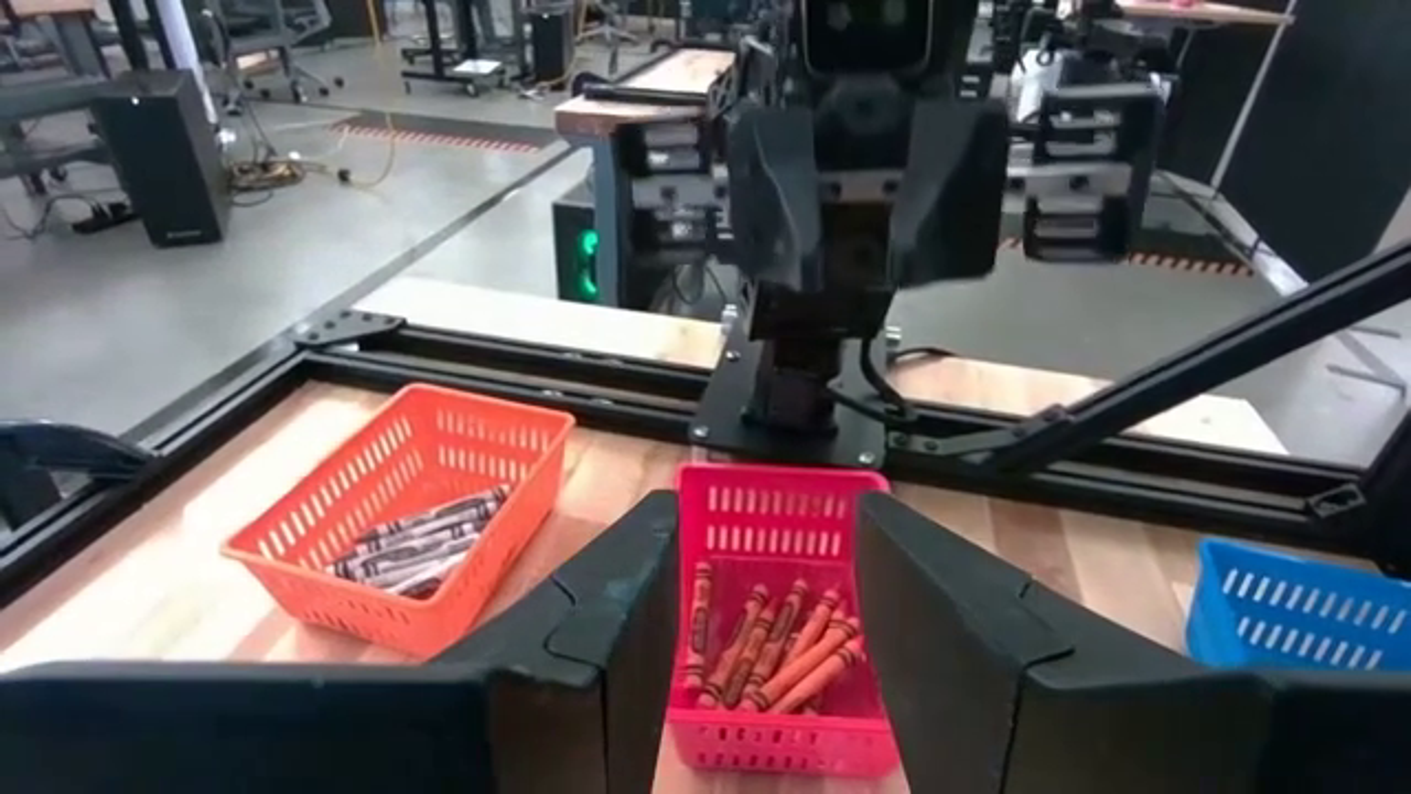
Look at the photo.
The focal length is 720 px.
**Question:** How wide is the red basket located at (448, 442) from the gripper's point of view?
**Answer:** It measures about 162 mm.

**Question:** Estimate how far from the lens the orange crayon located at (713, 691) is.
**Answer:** Around 326 mm.

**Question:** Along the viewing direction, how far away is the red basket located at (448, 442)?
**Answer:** I'd estimate 446 mm.

